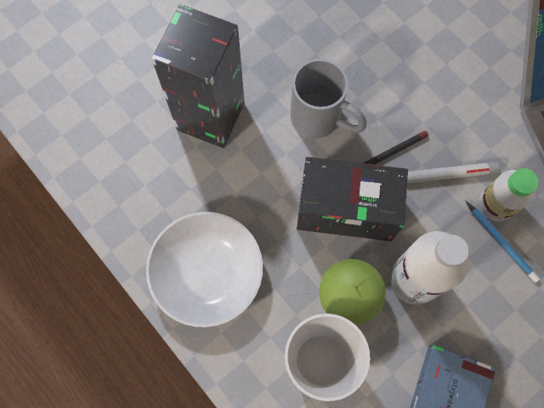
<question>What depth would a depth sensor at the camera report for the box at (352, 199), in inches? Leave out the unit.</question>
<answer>29.3</answer>
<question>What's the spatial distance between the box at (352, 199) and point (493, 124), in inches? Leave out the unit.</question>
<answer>9.8</answer>
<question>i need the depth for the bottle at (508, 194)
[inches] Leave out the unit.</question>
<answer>29.6</answer>
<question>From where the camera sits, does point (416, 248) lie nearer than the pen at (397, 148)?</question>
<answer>yes</answer>
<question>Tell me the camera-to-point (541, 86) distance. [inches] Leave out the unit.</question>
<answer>32.8</answer>
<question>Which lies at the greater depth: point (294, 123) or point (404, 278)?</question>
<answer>point (294, 123)</answer>
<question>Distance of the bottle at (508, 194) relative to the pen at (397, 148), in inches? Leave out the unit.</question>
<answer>6.1</answer>
